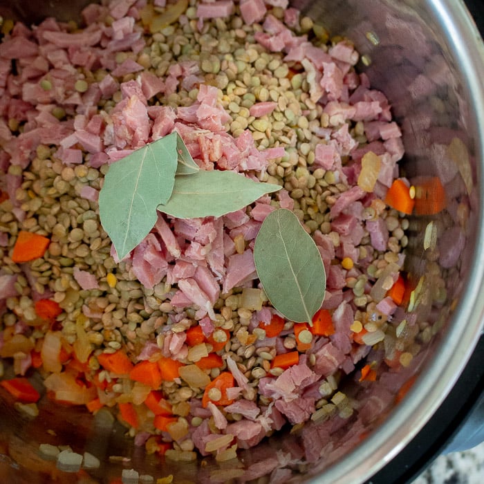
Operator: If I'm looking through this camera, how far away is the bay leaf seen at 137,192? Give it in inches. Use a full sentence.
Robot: In this image, the depth of the bay leaf seen at 137,192 is roughly 14.0 inches.
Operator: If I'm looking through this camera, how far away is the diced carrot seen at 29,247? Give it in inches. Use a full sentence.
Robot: In this image, the depth of the diced carrot seen at 29,247 is roughly 15.2 inches.
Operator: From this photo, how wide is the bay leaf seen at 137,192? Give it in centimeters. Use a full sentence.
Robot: To grasp the bay leaf seen at 137,192, the gripper must open about 2.9 centimeters.
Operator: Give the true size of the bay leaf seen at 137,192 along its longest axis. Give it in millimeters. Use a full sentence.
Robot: The overall length of the bay leaf seen at 137,192 works out to 56 millimeters.
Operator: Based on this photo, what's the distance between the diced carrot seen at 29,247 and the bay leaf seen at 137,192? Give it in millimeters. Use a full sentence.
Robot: The 3D distance between the diced carrot seen at 29,247 and the bay leaf seen at 137,192 comes to 69 millimeters.
